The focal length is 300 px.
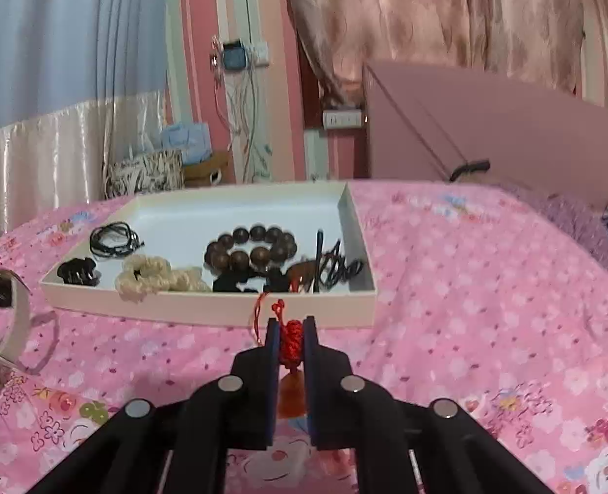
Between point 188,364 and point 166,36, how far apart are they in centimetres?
124.4

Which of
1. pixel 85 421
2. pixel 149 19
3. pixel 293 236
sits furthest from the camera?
pixel 149 19

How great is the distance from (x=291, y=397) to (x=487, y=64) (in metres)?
1.335

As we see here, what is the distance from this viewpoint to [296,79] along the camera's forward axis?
0.988 metres

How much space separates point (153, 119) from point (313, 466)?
49.69 inches

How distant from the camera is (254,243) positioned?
1.103 ft

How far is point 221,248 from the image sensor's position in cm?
30.1

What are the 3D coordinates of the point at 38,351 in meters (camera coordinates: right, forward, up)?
(-0.238, 0.181, -0.096)

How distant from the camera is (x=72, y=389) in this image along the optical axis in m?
0.156

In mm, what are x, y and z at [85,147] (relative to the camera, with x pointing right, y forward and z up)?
(-535, 575, 246)

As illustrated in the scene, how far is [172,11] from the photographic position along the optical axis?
2.757 ft

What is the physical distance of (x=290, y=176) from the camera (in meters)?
1.168

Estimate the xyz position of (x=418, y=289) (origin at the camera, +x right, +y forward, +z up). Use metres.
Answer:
(0.097, 0.243, -0.036)

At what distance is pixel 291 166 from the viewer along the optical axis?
114.7 cm

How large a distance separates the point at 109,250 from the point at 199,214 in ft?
0.474

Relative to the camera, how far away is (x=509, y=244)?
0.295 metres

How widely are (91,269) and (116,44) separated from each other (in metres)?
0.787

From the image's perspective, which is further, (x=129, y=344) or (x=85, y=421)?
(x=129, y=344)

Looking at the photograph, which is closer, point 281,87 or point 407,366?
point 407,366

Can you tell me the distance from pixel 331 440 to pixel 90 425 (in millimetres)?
175

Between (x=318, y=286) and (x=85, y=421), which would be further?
(x=318, y=286)

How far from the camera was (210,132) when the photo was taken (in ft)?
3.600

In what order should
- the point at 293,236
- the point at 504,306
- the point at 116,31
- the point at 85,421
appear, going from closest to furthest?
the point at 85,421 < the point at 504,306 < the point at 293,236 < the point at 116,31
